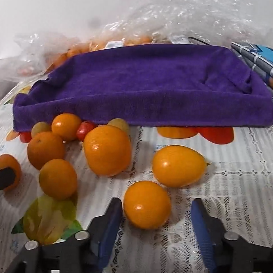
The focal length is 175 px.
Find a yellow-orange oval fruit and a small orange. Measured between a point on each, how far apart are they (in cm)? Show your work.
Yellow-orange oval fruit: at (179, 165), depth ~ 12.3 cm
Small orange: at (147, 205), depth ~ 10.3 cm
Difference in the image plane ~ 3.2 cm
Depth difference = 12.3 - 10.3 = 2.0 cm
Total distance = sqrt(difference in the image plane**2 + depth difference**2) = sqrt(3.2**2 + 2.0**2) = 3.8 cm
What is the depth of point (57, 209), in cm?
12.7
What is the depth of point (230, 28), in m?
0.329
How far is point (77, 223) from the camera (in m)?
0.120
